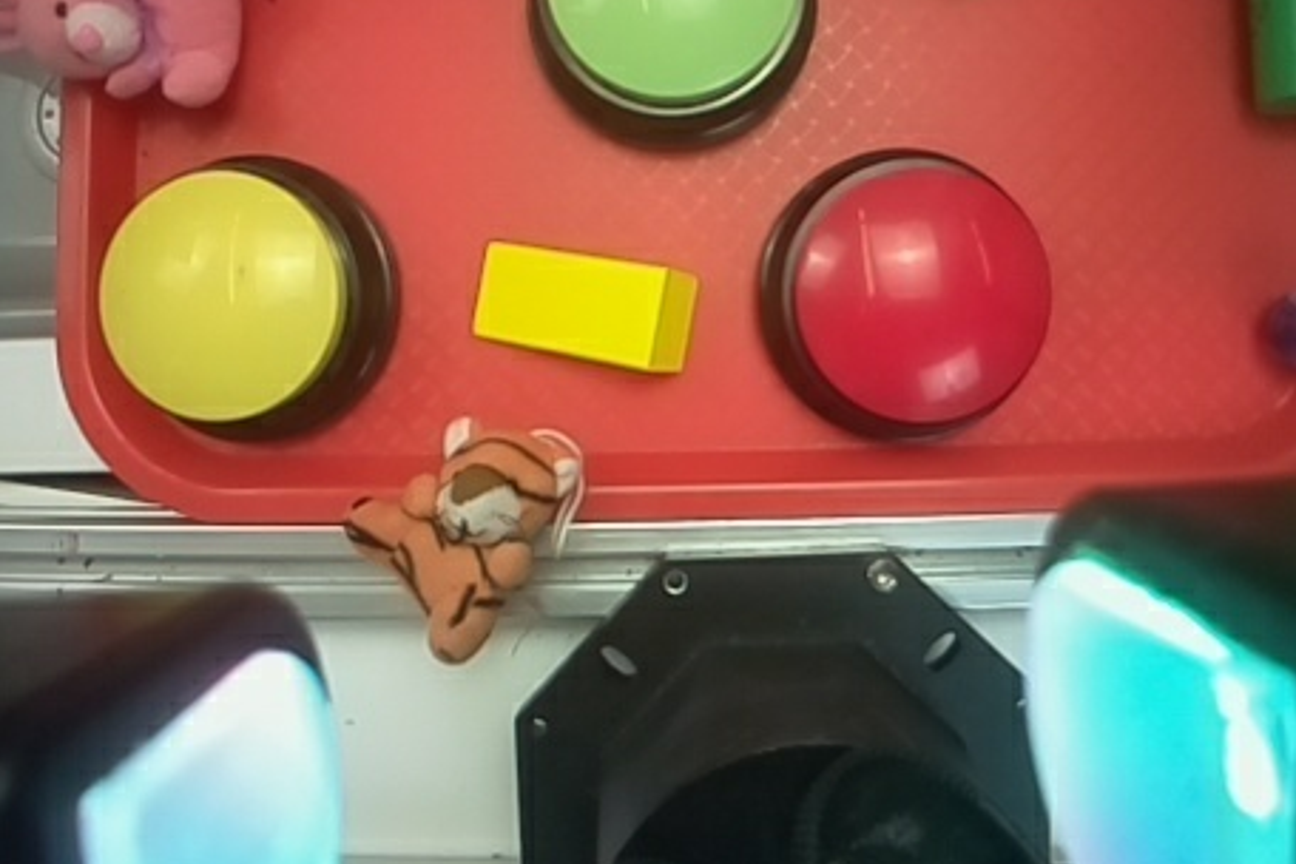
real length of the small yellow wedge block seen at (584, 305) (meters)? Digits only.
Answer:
0.06
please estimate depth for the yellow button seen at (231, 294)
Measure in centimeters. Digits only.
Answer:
25
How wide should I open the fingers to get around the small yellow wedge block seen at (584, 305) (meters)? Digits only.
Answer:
0.03
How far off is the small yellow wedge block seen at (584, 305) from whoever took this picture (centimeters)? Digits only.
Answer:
27
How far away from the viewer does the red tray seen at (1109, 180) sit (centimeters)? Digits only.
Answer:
29
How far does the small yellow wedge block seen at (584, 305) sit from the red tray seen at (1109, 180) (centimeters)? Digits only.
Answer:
17
